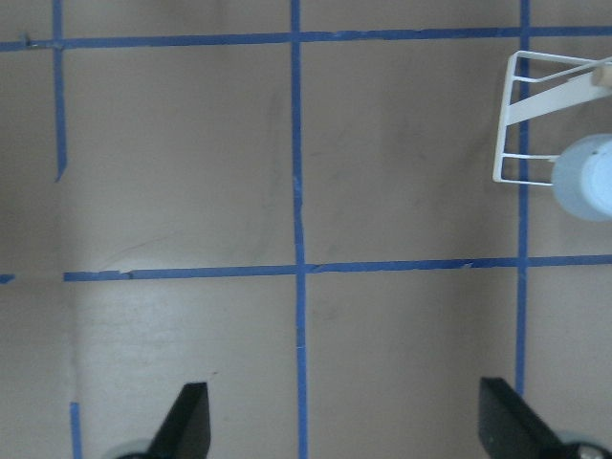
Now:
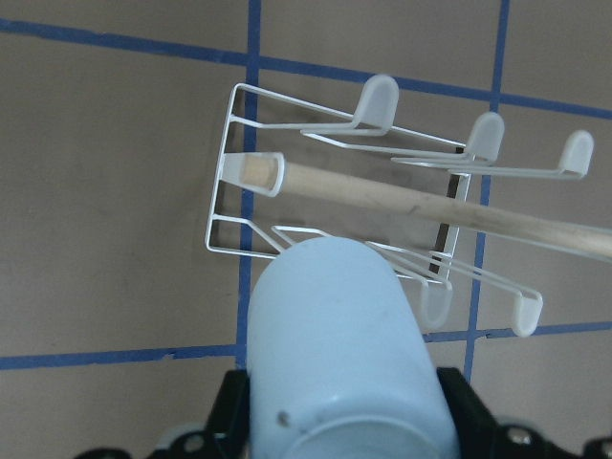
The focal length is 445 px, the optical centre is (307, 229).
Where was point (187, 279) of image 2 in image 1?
[480, 205]
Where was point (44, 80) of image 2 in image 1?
[382, 67]
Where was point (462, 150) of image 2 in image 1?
out of view
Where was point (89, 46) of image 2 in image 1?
[410, 39]
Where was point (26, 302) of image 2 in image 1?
[372, 223]
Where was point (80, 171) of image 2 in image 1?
[406, 128]
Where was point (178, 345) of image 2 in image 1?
[474, 257]
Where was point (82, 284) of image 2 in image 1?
[408, 210]
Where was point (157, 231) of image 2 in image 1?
[457, 169]
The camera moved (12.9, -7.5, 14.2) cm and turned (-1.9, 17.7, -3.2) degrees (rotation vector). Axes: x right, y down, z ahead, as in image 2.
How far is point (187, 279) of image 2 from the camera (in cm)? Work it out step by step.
Match in image 1: (480, 205)
Lens distortion: small
With the camera's turn undone = (480, 205) rotated by (1.9, -17.7, 3.2) degrees = (336, 198)
Disparity in x = 336 - 187 = 149 px
Pixels from centre = 336 - 307 = 29 px
Depth = (focal length * move right - pixels from centre * move ahead) / disparity = (445 * 12.9 - 29 * 14.2) / 149 = (5740.5 - 411.8) / 149 = 5328.7 / 149 = 35.8 cm
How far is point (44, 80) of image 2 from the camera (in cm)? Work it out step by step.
Match in image 1: (382, 67)
Lens distortion: small
With the camera's turn undone = (382, 67) rotated by (1.9, -17.7, 3.2) degrees = (253, 52)
Disparity in x = 253 - 44 = 209 px
Pixels from centre = 253 - 307 = -54 px
Depth = (focal length * move right - pixels from centre * move ahead) / disparity = (445 * 12.9 - (-54) * 14.2) / 209 = (5740.5 - (-766.8)) / 209 = 6507.3 / 209 = 31.1 cm
